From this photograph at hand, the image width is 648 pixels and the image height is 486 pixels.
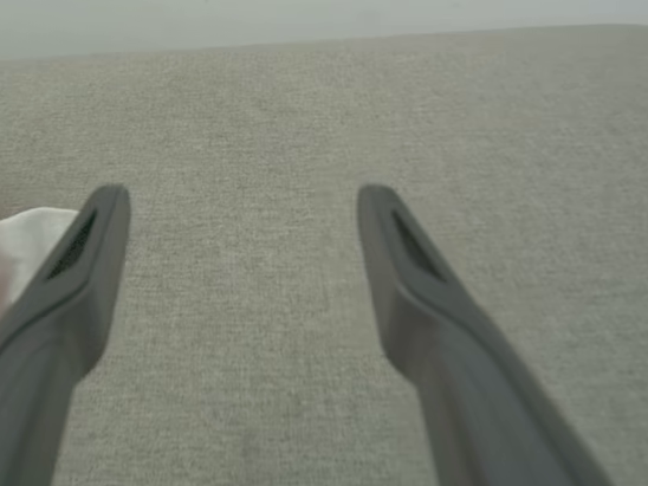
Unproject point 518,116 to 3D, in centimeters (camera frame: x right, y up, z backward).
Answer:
(10.6, 7.1, -32.9)

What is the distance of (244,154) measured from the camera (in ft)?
0.971

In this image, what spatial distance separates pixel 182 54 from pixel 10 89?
12.2cm

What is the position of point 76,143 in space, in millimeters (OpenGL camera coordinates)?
(-137, 54, -300)

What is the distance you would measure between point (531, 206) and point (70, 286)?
23.7 cm

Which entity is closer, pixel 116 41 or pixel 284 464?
pixel 284 464

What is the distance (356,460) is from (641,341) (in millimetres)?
116

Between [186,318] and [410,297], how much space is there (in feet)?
0.513

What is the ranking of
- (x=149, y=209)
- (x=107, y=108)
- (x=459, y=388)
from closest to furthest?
(x=459, y=388) → (x=149, y=209) → (x=107, y=108)

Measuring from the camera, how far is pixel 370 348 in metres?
0.223

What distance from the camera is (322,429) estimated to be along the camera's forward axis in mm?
202

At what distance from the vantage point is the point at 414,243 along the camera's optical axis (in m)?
0.094

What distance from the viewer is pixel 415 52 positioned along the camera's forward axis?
39.2 centimetres

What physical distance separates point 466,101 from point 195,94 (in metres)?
0.161

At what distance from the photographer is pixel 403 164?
0.294 m

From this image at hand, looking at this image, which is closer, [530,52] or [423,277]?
[423,277]

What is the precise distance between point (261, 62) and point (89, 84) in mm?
118

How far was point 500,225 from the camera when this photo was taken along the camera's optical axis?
268 mm

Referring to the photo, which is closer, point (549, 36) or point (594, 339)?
point (594, 339)

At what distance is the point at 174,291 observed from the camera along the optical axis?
0.764ft

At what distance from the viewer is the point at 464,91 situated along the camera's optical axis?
0.348 meters

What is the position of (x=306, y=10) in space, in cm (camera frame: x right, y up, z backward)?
(-1.6, 23.2, -55.4)

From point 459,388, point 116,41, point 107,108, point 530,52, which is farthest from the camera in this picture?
point 116,41
